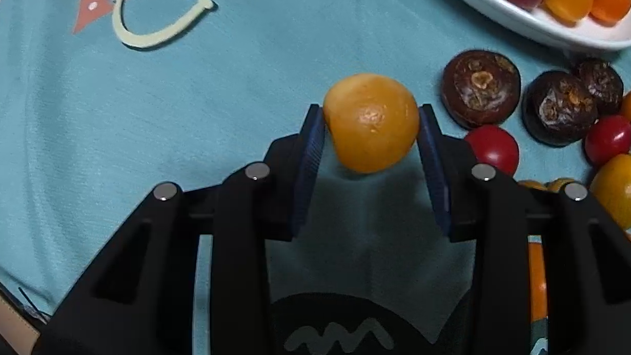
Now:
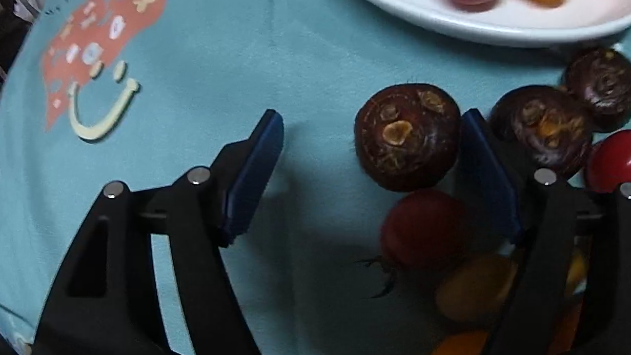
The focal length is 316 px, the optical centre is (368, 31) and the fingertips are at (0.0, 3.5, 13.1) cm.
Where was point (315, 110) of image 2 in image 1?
[396, 58]
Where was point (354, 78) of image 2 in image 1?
[428, 40]
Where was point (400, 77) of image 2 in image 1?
[462, 47]
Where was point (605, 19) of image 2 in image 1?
[609, 40]
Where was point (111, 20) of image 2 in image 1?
out of view
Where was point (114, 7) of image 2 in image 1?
out of view
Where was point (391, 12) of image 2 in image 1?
out of view
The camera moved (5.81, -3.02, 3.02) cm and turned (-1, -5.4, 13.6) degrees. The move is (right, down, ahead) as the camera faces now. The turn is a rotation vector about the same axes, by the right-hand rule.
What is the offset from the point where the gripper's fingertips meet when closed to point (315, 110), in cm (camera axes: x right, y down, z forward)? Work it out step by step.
Same point in image 1: (396, 58)
Lens distortion: small
Without the rotation = (396, 58) rotated by (1, 5.4, -13.6) degrees = (431, 42)
Disparity in x = 431 - 315 = 116 px
Pixels from centre = 431 - 368 = 63 px
Depth = (focal length · move right - pixels from centre · move ahead) / disparity = (316 · 5.81 - 63 · 3.02) / 116 = (1835.96 - 190.26) / 116 = 1645.7 / 116 = 14.2 cm
Right of the camera ≈ -2.5 cm
Down from the camera ≈ 3.7 cm
Offset = (right, down, depth) - fingertips = (-2.5, 3.7, 14.2) - (0.0, 3.5, 13.1) = (-2.5, 0.2, 1.1) cm
Between the fingers? maybe
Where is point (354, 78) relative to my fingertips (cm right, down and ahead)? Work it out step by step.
Same point in image 1: (428, 40)
Lens distortion: small
Without the rotation = (428, 40) rotated by (1, 5.4, -13.6) degrees = (459, 16)
Disparity in x = 459 - 354 = 105 px
Pixels from centre = 459 - 368 = 91 px
Depth = (focal length · move right - pixels from centre · move ahead) / disparity = (316 · 5.81 - 91 · 3.02) / 105 = (1835.96 - 274.82) / 105 = 1561.14 / 105 = 14.9 cm
Right of the camera = (x - centre x) · depth / focal length = (354 - 368) · 14.9 / 316 = -0.7 cm
Down from the camera = (y - centre y) · depth / focal length = (78 - 31) · 14.9 / 316 = 2.2 cm
Offset = (right, down, depth) - fingertips = (-0.7, 2.2, 14.9) - (0.0, 3.5, 13.1) = (-0.7, -1.3, 1.8) cm
Between the fingers? no
